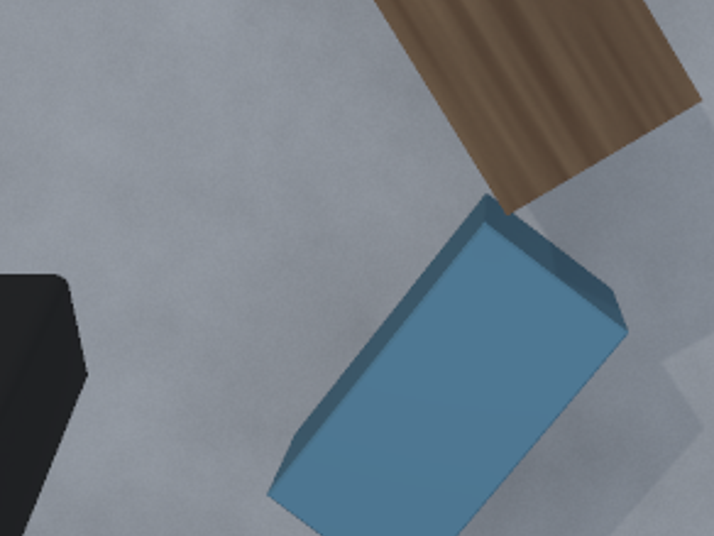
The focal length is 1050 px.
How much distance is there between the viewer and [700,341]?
0.25m

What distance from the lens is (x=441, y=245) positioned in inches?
9.80

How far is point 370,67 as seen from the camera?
24.0cm

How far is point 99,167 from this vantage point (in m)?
0.26

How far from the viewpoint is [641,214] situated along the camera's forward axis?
0.790 feet
